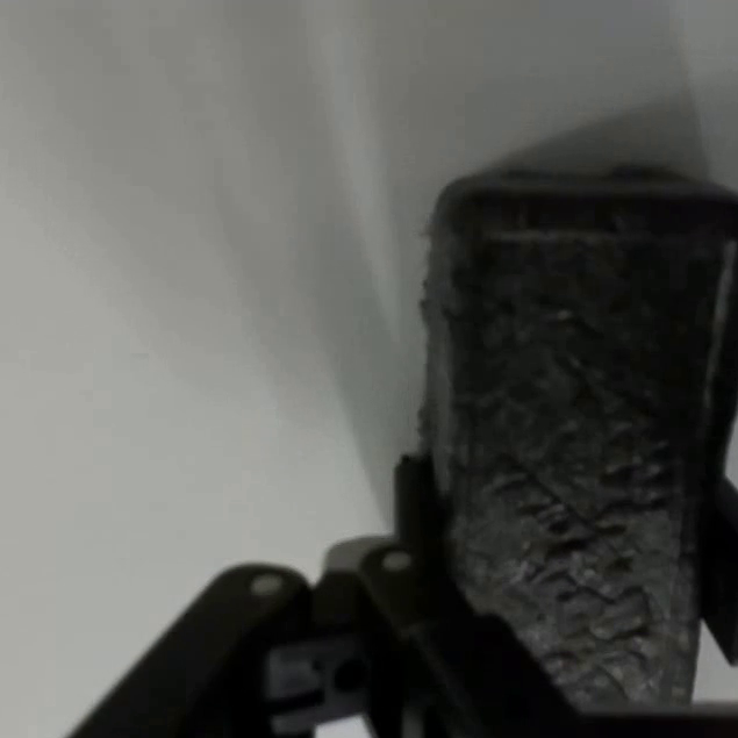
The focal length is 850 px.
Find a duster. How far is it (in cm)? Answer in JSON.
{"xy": [589, 373], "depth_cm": 13.3}
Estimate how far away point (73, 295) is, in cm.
15.1
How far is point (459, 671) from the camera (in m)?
0.093
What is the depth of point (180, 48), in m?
0.137
